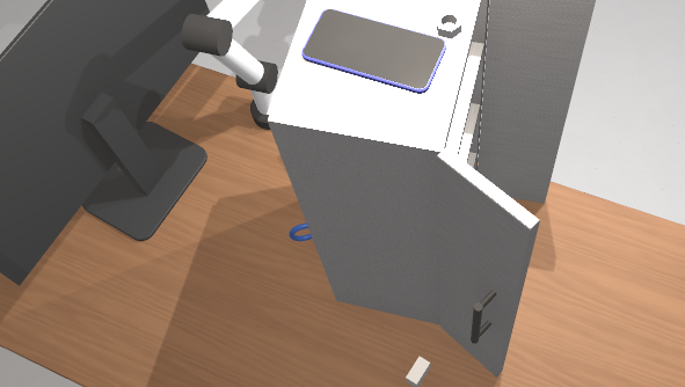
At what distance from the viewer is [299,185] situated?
100.9 centimetres

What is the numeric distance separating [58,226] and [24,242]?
0.241ft

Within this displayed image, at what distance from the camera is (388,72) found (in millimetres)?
873

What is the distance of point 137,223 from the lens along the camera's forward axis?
152.1 centimetres

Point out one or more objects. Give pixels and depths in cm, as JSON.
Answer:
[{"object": "monitor", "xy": [71, 111], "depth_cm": 128.5}, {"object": "phone", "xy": [374, 50], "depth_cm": 88.8}, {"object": "block", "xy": [417, 372], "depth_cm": 131.8}, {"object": "nut", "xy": [446, 19], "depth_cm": 89.7}]

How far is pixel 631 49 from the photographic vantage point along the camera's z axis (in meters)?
2.394

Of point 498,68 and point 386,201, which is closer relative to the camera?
point 386,201

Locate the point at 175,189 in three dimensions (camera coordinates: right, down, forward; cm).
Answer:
(-31.7, -0.8, 154.3)

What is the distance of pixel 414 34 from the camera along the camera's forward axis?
89.1 cm

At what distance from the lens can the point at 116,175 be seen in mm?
1572

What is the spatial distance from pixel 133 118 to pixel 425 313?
61.3 cm

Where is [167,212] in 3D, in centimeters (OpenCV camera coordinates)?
(-32.9, 3.6, 152.5)

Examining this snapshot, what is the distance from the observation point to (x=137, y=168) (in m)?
1.472

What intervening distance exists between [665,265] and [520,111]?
41.0 cm

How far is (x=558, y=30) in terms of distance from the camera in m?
1.019

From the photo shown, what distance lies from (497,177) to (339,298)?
1.121ft
